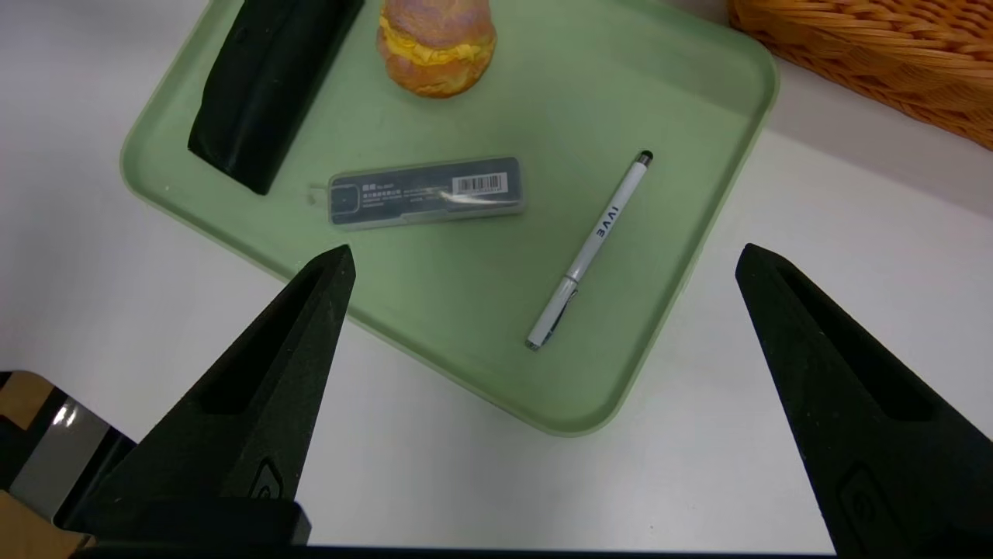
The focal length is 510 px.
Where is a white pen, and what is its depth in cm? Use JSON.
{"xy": [543, 331], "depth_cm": 29.9}
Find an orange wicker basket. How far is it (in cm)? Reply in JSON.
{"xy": [904, 49], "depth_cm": 22.2}
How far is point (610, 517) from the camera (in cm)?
28.5
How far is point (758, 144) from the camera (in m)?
0.31
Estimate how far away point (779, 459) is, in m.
0.28
